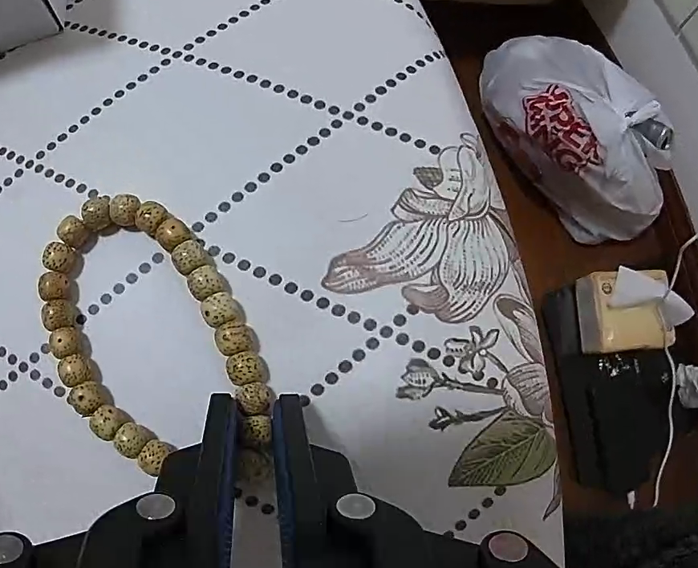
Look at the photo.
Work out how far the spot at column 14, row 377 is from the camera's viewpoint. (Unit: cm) 12.2 cm
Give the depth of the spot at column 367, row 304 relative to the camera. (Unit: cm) 13.9 cm
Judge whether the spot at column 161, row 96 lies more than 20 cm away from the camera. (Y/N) N
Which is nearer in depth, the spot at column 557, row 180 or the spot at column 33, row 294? the spot at column 33, row 294
